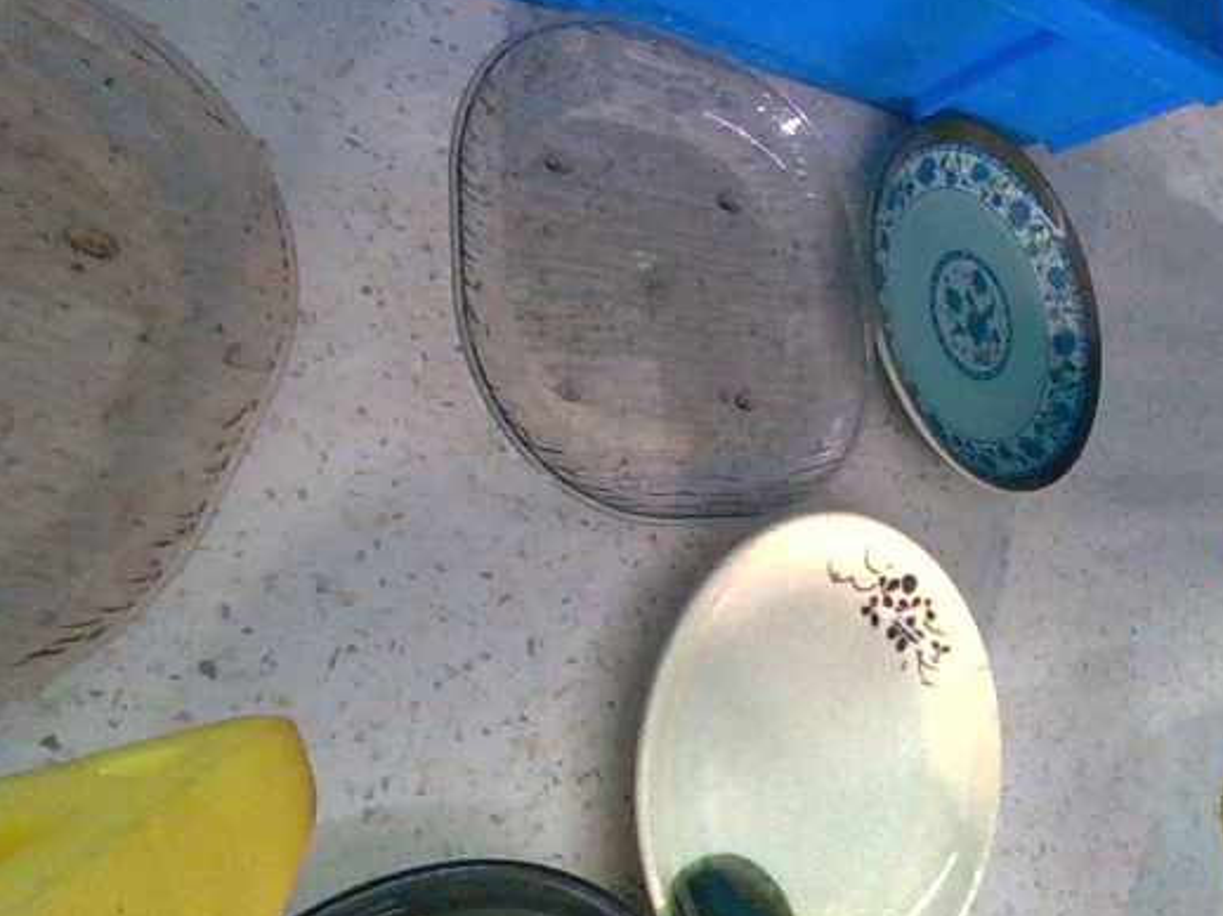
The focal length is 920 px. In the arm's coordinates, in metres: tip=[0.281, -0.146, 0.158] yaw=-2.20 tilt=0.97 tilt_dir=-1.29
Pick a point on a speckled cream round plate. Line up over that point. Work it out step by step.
Speckled cream round plate: at (822, 761)
Going straight down, the gripper lands at: (322, 706)
Gap right in the picture ≈ 0.153 m
Gap up in the picture ≈ -0.021 m
Picture right, in the arm's axes = (cos(yaw), sin(yaw)) = (cos(-2.20), sin(-2.20)) = (-0.589, -0.808)
Picture up, in the arm's axes = (-sin(yaw), cos(yaw)) = (0.808, -0.589)
Move = gap right × picture right + gap up × picture up = 0.153 × (-0.589, -0.808) + (-0.021) × (0.808, -0.589) = (-0.107, -0.111) m
New position = tip + move = (0.281, -0.146) + (-0.107, -0.111) = (0.174, -0.257) m
Distance to move = √((-0.107)² + (-0.111)²) = 0.154 m
Lined up already (within 0.02 m)? 0.154 ≥ 0.02, so no
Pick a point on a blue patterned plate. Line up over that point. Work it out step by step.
Blue patterned plate: at (990, 343)
Going straight down, the gripper lands at: (322, 706)
Gap right in the picture ≈ 0.243 m
Gap up in the picture ≈ 0.137 m
Picture right, in the arm's axes = (cos(yaw), sin(yaw)) = (cos(-2.20), sin(-2.20)) = (-0.589, -0.808)
Picture up, in the arm's axes = (-sin(yaw), cos(yaw)) = (0.808, -0.589)
Move = gap right × picture right + gap up × picture up = 0.243 × (-0.589, -0.808) + 0.137 × (0.808, -0.589) = (-0.032, -0.277) m
New position = tip + move = (0.281, -0.146) + (-0.032, -0.277) = (0.249, -0.423) m
Distance to move = √((-0.032)² + (-0.277)²) = 0.279 m
Lined up already (within 0.02 m)? 0.279 ≥ 0.02, so no
